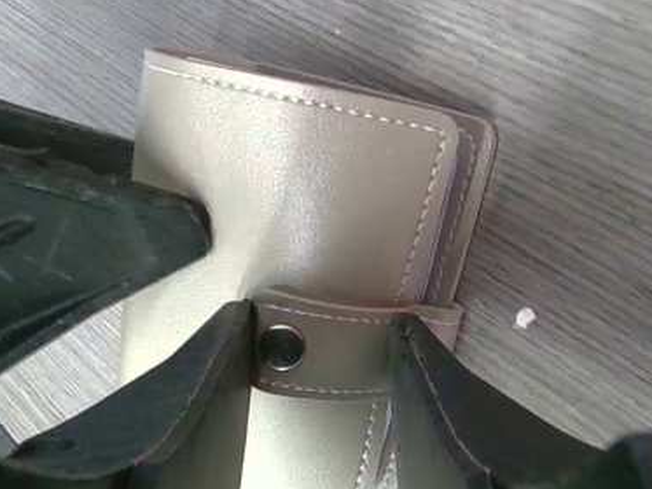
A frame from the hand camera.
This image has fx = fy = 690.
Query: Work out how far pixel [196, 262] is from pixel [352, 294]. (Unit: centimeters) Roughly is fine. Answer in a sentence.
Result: The distance from pixel [196, 262] to pixel [352, 294] is 4 centimeters.
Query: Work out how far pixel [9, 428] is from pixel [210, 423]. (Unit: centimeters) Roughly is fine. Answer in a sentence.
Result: The distance from pixel [9, 428] to pixel [210, 423] is 25 centimeters.
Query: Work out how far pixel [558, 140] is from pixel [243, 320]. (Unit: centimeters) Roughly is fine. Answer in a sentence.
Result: The distance from pixel [558, 140] to pixel [243, 320] is 7 centimeters.
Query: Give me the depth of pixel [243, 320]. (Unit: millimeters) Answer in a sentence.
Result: The camera is separated from pixel [243, 320] by 134 millimeters.
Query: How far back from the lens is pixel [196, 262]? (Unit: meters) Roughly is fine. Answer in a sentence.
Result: The estimated depth of pixel [196, 262] from the camera is 0.15 meters.
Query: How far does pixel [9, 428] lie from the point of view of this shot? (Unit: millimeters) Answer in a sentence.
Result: Along the camera's viewing axis, pixel [9, 428] is 303 millimeters out.
